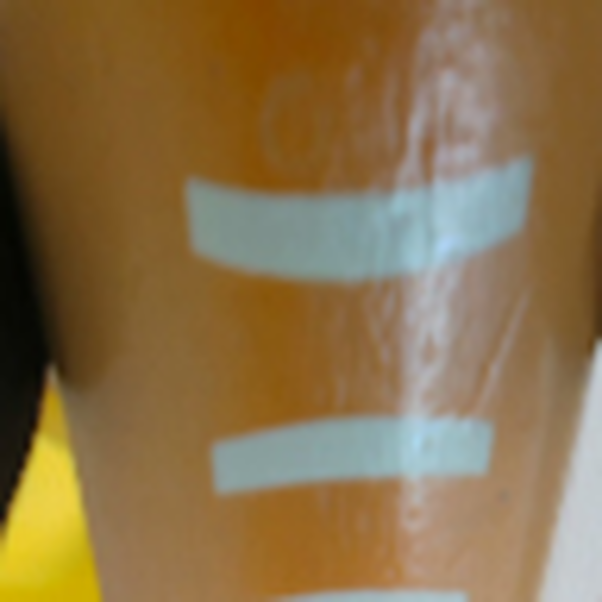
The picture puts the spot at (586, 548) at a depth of 51.8 centimeters.
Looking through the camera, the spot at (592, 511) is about 50.9 centimeters away.
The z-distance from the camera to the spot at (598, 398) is 47.3 centimeters.
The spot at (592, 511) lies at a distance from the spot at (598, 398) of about 6.9 centimeters.
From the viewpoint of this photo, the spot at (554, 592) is 53.3 centimeters away.
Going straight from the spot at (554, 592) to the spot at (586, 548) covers 3.4 centimeters.
